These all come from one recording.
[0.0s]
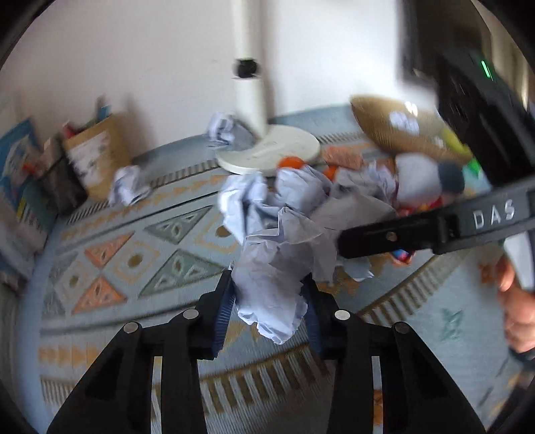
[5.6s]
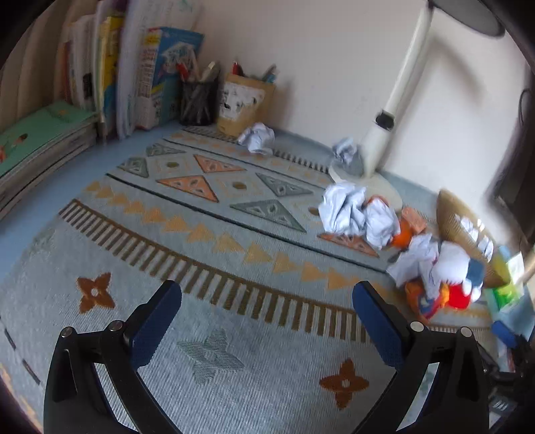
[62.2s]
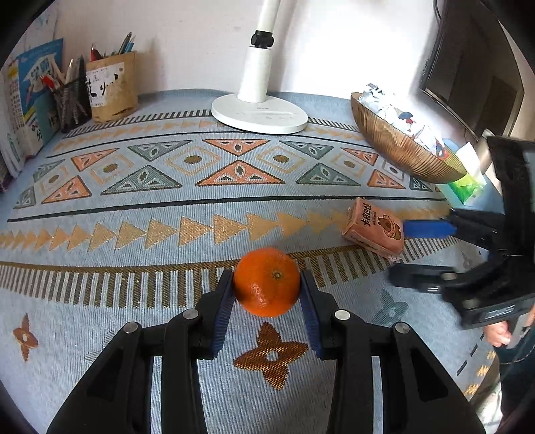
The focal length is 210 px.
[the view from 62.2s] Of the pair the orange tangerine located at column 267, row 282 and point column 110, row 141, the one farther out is point column 110, row 141.
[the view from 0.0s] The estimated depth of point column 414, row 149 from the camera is 21.3 cm.
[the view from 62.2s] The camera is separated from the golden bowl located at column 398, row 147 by 22.9 cm.
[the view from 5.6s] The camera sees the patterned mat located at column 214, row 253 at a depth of 17.1 cm.
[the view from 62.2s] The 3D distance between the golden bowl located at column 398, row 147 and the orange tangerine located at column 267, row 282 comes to 26.4 cm.
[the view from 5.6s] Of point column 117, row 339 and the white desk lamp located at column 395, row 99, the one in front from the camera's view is point column 117, row 339.
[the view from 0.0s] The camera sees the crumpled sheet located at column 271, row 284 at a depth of 9.4 cm.
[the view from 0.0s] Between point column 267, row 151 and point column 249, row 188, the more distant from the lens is point column 267, row 151.
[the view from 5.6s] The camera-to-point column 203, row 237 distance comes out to 18.1 cm.
